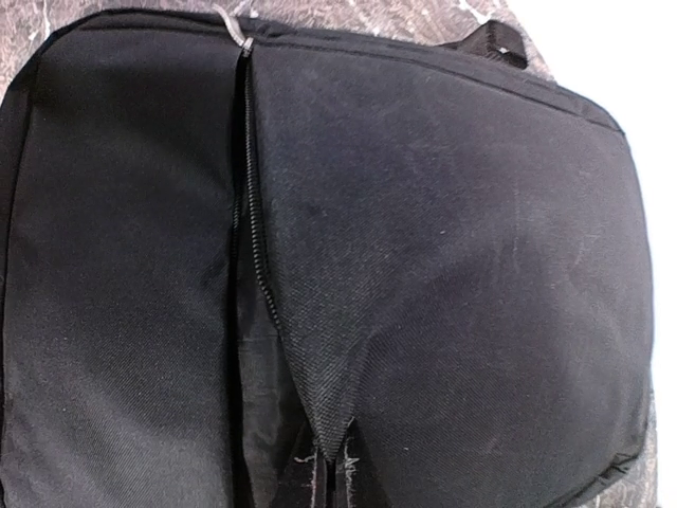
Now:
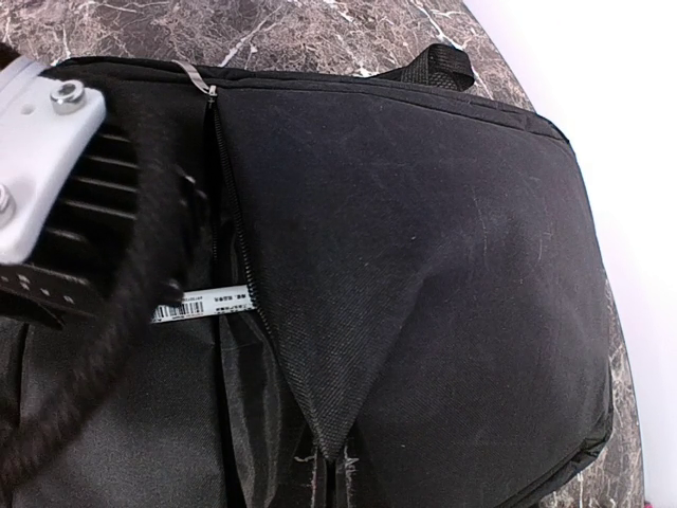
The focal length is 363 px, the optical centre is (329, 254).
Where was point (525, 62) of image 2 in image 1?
[552, 39]
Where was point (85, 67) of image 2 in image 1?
moved
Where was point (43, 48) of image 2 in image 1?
[22, 20]
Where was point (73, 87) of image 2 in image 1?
moved
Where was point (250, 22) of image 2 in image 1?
out of view
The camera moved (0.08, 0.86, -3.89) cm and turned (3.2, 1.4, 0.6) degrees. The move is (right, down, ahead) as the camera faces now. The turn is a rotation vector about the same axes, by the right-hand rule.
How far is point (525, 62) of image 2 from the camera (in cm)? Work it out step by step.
Match in image 1: (552, 39)
Lens distortion: too large to triangulate
Estimated depth ≈ 41.3 cm
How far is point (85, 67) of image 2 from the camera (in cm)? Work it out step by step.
Match in image 1: it moved, so can't triangulate
Estimated depth ≈ 13.7 cm
